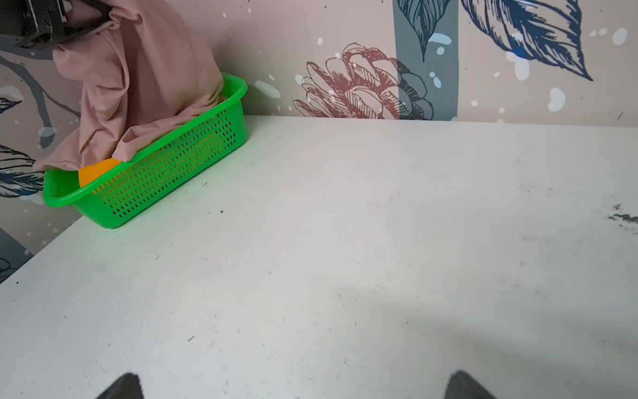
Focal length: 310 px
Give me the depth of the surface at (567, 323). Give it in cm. 25.5 cm
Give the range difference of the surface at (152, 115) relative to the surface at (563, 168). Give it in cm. 11.8 cm
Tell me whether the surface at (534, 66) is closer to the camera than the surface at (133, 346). No
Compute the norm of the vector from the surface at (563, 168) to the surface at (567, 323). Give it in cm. 18.1 cm
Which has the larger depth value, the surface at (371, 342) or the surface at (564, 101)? The surface at (564, 101)
